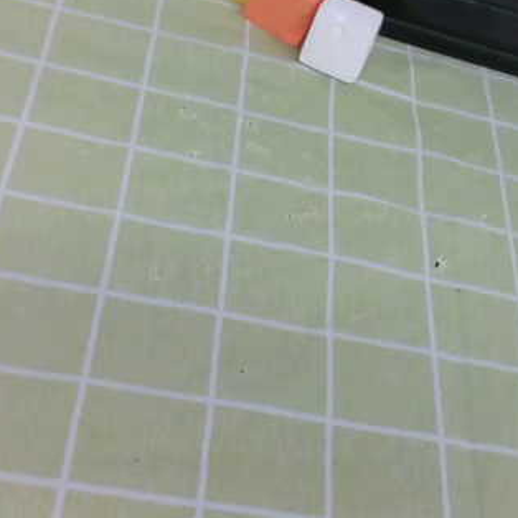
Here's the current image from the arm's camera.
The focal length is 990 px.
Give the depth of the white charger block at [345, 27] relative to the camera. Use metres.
Around 0.519 m.
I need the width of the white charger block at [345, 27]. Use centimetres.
About 3.4 cm.
